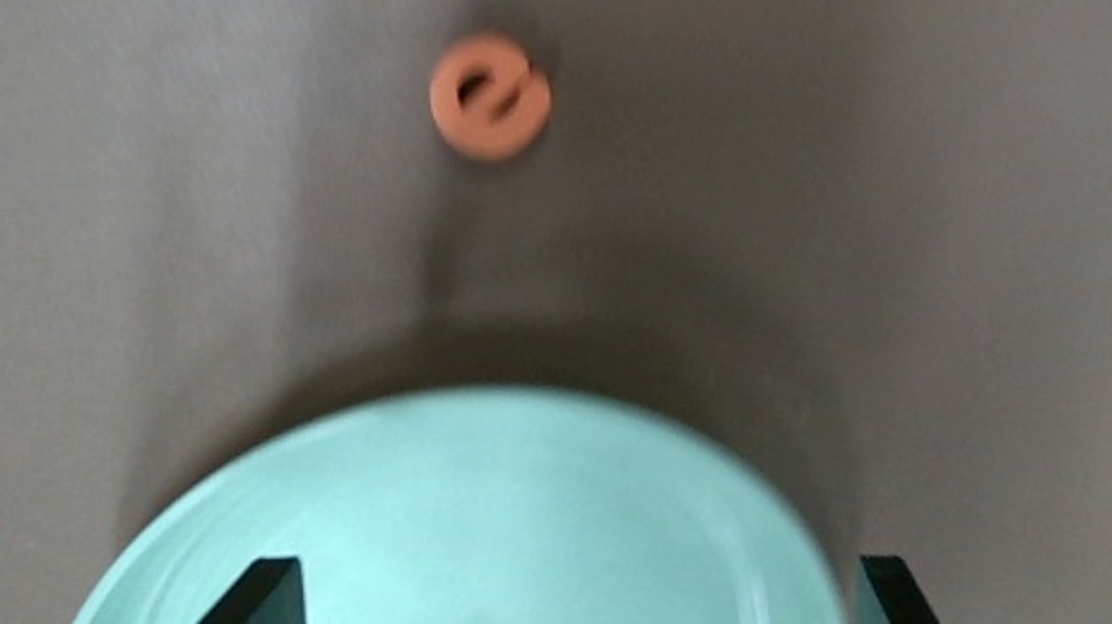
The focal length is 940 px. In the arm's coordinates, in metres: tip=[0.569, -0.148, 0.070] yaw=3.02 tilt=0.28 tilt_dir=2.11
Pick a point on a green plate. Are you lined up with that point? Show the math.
Green plate: pixel (590, 504)
Where the gripper would land: (556, 419)
Gap right in the image ≈ 0.008 m
Gap up in the image ≈ -0.031 m
Image right, in the arm's axes = (cos(yaw), sin(yaw)) = (cos(3.02), sin(3.02)) = (-0.993, 0.121)
Image up, in the arm's axes = (-sin(yaw), cos(yaw)) = (-0.121, -0.993)
Move = gap right · image right + gap up · image up = 0.008 · (-0.993, 0.121) + (-0.031) · (-0.121, -0.993) = (-0.004, 0.032) m
New position = tip + move = (0.569, -0.148) + (-0.004, 0.032) = (0.565, -0.116) m
Distance to move = √((-0.004)² + 0.032²) = 0.032 m
Lined up (within 0.02 m)? 0.032 ≥ 0.02, so no
